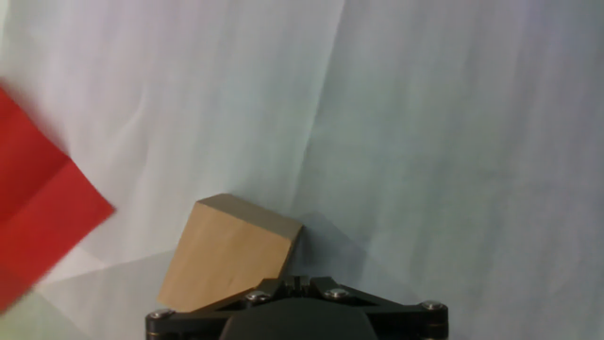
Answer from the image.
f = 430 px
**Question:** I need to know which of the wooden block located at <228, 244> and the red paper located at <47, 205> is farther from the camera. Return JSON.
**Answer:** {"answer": "red paper"}

